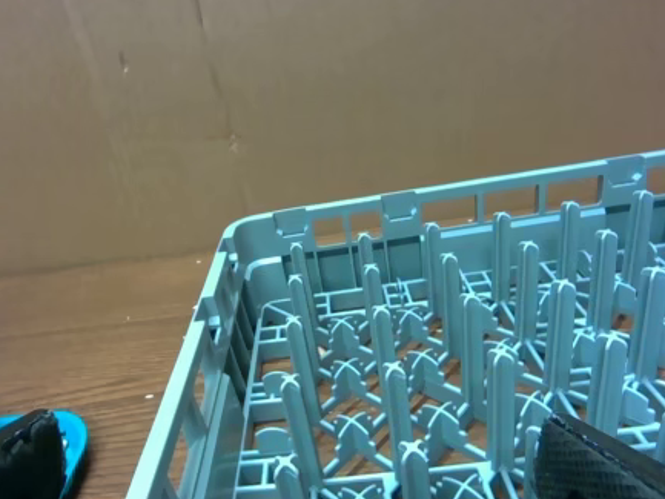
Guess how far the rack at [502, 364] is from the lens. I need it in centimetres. 24.5 cm
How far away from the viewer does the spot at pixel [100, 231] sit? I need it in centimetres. 63.9 cm
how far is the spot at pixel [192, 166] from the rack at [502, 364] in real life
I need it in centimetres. 46.1 cm
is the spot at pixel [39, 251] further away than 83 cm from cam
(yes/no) no
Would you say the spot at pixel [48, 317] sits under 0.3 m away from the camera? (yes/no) no
